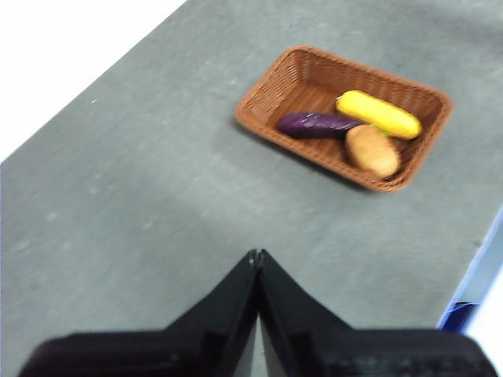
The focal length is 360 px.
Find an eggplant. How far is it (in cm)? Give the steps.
Position in the image: (314, 123)
Edge pixels: (277, 123), (351, 128)
Size in the image = sqrt((351 - 277)**2 + (128 - 123)**2) = 74 px
True size ~ 11.8 cm
Distance = focal length * true size / size in the image = 360 * 11.8 / 74 = 57.4 cm
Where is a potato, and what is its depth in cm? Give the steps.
Position in the image: (372, 150)
Edge pixels: (350, 129), (393, 173)
Size in the image = sqrt((393 - 350)**2 + (173 - 129)**2) = 62 px
True size ~ 9.4 cm
Distance = focal length * true size / size in the image = 360 * 9.4 / 62 = 54.6 cm
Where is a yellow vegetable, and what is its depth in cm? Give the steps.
Position in the image: (379, 114)
Edge pixels: (341, 96), (419, 134)
Size in the image = sqrt((419 - 341)**2 + (134 - 96)**2) = 87 px
True size ~ 13.8 cm
Distance = focal length * true size / size in the image = 360 * 13.8 / 87 = 57.1 cm
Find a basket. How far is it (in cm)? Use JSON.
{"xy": [259, 98], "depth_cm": 61.2}
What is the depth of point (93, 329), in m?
0.516
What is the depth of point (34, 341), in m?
0.522
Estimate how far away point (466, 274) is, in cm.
46.9
